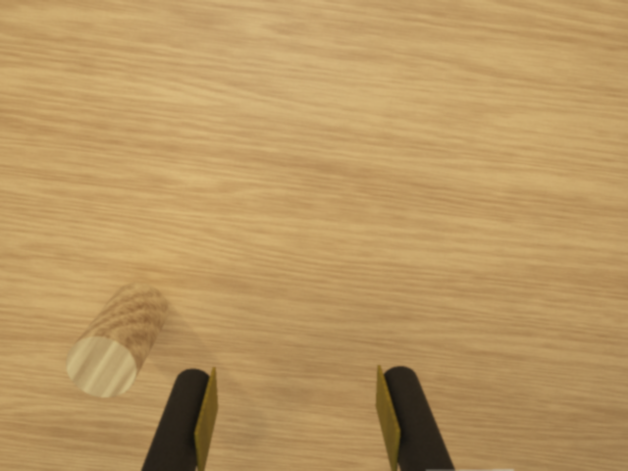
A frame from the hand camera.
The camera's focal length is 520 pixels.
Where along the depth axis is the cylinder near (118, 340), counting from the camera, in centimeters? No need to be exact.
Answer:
21 cm
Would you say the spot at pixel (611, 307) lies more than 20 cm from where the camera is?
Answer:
yep
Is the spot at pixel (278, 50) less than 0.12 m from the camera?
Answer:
nope
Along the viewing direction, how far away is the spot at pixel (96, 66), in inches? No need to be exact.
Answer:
9 in
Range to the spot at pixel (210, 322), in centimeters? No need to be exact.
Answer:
27 cm
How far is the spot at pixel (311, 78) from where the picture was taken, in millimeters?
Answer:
230 mm
